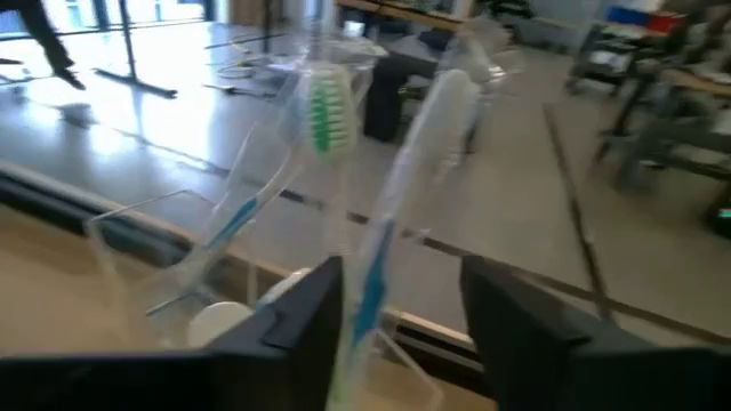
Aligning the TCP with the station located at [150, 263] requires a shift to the left.
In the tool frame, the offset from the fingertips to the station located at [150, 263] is 17.3 cm to the left, 7.8 cm down and 13.9 cm forward.
